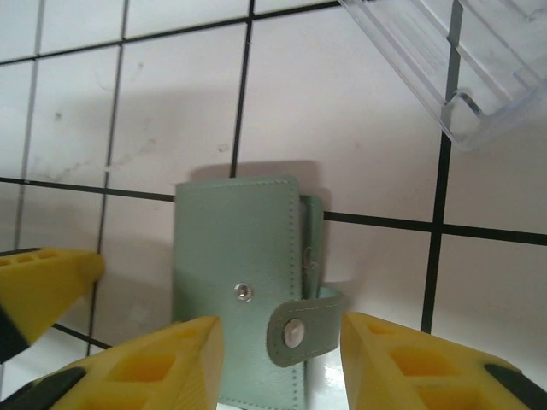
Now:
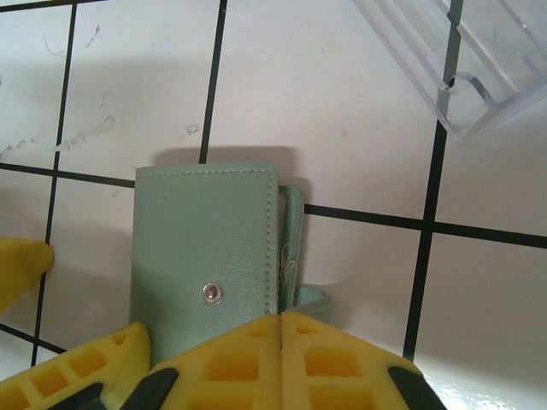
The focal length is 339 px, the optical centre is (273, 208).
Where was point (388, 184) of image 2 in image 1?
[399, 191]
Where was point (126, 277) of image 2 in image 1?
[167, 281]
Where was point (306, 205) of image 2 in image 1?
[325, 212]
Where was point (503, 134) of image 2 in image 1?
[503, 142]
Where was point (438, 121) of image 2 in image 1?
[443, 132]
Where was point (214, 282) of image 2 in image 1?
[245, 282]
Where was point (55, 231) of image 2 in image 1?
[105, 242]
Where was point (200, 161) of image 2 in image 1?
[230, 176]
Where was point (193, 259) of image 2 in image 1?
[226, 262]
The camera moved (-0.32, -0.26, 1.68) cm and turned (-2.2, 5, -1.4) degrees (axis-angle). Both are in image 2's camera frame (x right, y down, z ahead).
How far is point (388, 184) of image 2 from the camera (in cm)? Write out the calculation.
Same point in image 1: (399, 191)
Lens distortion: small
Without the rotation = (399, 191) rotated by (2.2, -5, 1.4) degrees = (367, 181)
Disparity in x = 367 − 388 = -21 px
Pixels from centre = 367 − 273 = 94 px
Depth = (focal length × move right − pixels from centre × move ahead) / disparity = (339 × (-0.32) − 94 × 1.68) / (-21) = (-108.48 − 157.92) / (-21) = -266.4 / (-21) = 12.7 cm
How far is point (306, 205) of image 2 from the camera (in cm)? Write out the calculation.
Same point in image 1: (325, 212)
Lens distortion: small
Without the rotation = (325, 212) rotated by (2.2, -5, 1.4) degrees = (295, 200)
Disparity in x = 295 − 306 = -11 px
Pixels from centre = 295 − 273 = 22 px
Depth = (focal length × move right − pixels from centre × move ahead) / disparity = (339 × (-0.32) − 22 × 1.68) / (-11) = (-108.48 − 36.96) / (-11) = -145.44 / (-11) = 13.2 cm
